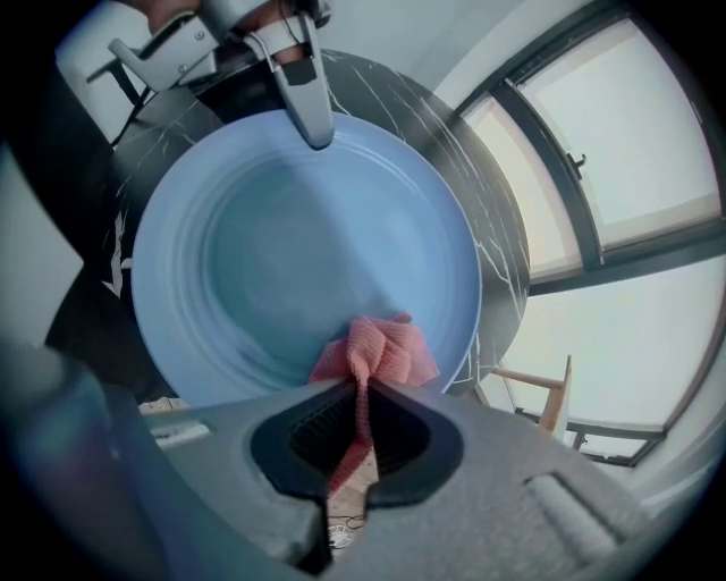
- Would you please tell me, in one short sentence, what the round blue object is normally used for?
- It is normally used for serving food.
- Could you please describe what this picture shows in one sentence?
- A gripper is holding a pink cloth over a blue plate on a dark, marble-patterned round table, with another gripper-like tool at the plate's far edge and windows to the right.
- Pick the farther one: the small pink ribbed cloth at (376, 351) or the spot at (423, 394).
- the small pink ribbed cloth at (376, 351)
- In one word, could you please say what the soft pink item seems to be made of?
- Fabric
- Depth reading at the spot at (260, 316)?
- 0.097 meters
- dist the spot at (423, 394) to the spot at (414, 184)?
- 0.174 meters
